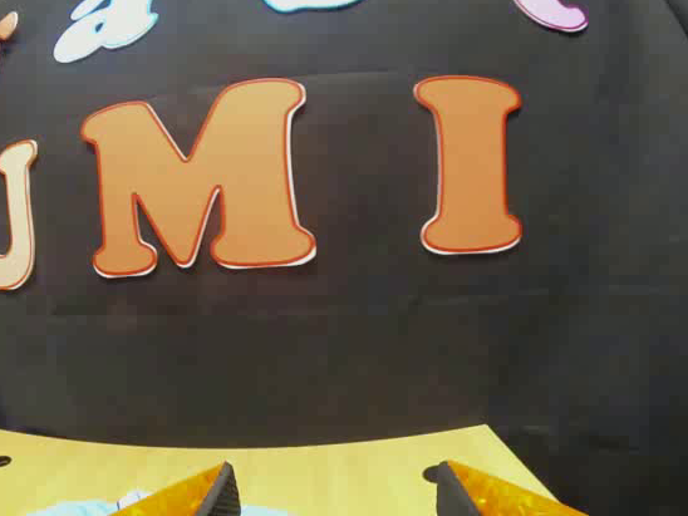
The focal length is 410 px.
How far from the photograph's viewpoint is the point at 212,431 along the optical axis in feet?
1.97

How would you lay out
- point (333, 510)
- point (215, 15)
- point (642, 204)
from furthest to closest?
point (642, 204), point (215, 15), point (333, 510)

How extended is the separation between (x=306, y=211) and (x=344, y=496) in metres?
0.46

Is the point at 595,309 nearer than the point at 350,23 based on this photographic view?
No

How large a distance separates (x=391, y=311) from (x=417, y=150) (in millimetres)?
264

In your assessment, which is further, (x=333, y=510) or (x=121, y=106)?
(x=121, y=106)

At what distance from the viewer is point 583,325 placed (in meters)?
0.58

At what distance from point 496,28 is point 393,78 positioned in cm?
21.0

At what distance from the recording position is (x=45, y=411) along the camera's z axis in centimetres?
57.4

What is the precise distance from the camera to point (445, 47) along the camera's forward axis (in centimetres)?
50.3

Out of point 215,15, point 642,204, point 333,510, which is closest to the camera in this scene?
point 333,510

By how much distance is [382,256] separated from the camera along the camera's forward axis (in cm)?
55.8

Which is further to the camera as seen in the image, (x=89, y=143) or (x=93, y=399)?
(x=93, y=399)

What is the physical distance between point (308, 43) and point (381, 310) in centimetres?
45.4

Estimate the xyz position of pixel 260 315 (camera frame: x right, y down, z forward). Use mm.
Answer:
(-121, 94, 565)

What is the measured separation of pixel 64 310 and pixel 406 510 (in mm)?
630

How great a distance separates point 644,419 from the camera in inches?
19.97

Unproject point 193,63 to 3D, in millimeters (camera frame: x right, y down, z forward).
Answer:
(-212, -327, 492)

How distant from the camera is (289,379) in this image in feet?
1.93

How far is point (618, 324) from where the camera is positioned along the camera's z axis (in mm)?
572

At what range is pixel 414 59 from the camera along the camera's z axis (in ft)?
1.66

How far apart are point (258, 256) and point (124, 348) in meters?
0.29

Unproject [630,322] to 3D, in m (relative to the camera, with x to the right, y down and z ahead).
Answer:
(0.506, 0.112, 0.566)
